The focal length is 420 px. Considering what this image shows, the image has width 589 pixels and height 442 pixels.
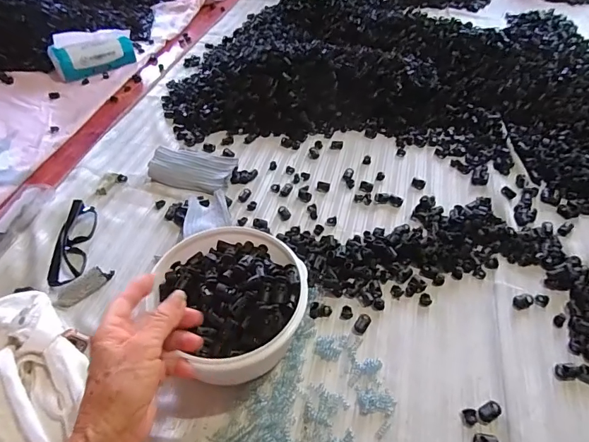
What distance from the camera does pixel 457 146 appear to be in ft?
2.249

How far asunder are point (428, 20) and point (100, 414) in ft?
2.844

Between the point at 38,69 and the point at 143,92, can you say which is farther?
the point at 38,69

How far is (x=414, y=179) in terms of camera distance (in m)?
0.636

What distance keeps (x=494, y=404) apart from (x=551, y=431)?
0.162 ft

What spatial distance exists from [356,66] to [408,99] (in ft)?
0.373

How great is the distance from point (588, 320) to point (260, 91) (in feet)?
1.881

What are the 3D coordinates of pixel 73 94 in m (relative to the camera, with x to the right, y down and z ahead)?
(-0.468, -0.269, 0.857)

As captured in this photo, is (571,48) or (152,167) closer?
(152,167)

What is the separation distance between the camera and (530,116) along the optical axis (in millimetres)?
711

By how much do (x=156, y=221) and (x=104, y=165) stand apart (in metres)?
0.166

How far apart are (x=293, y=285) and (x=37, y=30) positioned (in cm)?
95.2

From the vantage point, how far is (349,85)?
2.430 feet

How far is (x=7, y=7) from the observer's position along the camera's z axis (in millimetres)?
972

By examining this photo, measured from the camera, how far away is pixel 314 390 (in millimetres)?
433

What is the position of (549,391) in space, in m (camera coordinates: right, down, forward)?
(0.250, 0.167, 0.430)

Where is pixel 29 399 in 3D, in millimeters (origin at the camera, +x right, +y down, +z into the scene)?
(-250, 167, 396)

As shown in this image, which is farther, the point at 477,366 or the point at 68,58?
the point at 68,58

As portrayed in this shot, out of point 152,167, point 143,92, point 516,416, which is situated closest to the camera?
point 516,416

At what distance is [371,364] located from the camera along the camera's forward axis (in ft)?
1.475

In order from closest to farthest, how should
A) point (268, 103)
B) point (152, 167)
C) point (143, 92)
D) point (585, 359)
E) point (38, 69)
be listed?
point (585, 359)
point (152, 167)
point (268, 103)
point (143, 92)
point (38, 69)

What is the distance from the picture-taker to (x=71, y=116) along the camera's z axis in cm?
79.2

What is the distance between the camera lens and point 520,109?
28.36 inches
